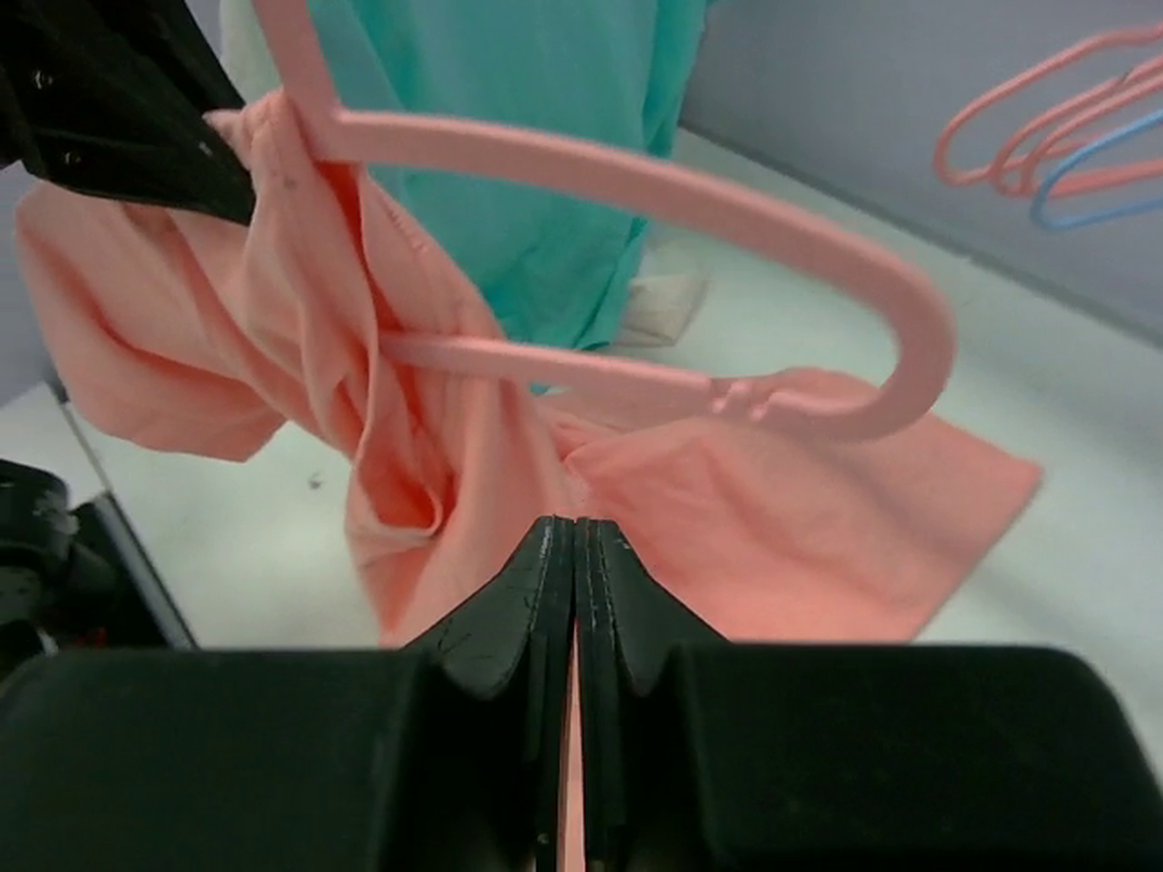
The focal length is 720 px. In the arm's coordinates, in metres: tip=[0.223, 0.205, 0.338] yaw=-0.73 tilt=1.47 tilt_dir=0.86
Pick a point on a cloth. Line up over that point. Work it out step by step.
Cloth: pixel (200, 331)
Where the gripper would land: (672, 795)
Error right in the image ≈ -0.186 m
Error up in the image ≈ 0.153 m
Image right, in the arm's axes = (cos(yaw), sin(yaw)) = (cos(-0.73), sin(-0.73)) = (0.745, -0.667)
Image up, in the arm's axes = (-sin(yaw), cos(yaw)) = (0.667, 0.745)
Move = error right · image right + error up · image up = -0.186 · (0.745, -0.667) + 0.153 · (0.667, 0.745) = (-0.037, 0.238) m
Target = tip + move = (0.223, 0.205) + (-0.037, 0.238) = (0.186, 0.443) m
Distance to move = √((-0.037)² + 0.238²) = 0.241 m
Lined up already (within 0.02 m)? 0.241 ≥ 0.02, so no
